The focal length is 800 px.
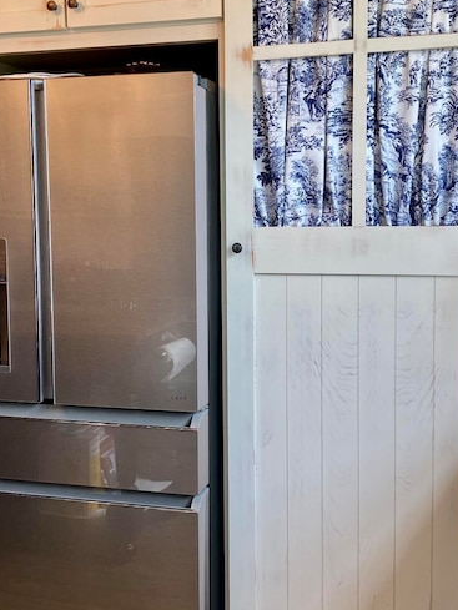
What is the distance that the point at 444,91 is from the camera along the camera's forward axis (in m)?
1.96

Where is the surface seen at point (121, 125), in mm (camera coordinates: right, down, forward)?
(-276, -462, 2043)

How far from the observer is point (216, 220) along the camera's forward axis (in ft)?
7.23

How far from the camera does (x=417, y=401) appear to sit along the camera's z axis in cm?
205

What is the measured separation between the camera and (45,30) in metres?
2.22

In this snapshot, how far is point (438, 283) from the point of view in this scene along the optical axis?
2.00 meters

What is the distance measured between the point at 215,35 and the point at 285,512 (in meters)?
1.30

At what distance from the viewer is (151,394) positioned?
2.09 metres

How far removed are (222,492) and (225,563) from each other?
0.67 ft

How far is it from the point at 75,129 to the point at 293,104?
0.58 m

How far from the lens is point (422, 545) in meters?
2.08

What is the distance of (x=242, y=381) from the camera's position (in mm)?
2177

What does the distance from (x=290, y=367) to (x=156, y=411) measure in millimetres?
374

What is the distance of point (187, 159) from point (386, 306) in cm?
63

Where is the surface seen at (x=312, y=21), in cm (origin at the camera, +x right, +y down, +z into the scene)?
(22, -73, 205)

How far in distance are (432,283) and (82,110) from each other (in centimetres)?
100

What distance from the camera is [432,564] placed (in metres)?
2.07

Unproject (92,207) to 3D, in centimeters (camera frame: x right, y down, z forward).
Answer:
(-36, -26, 209)
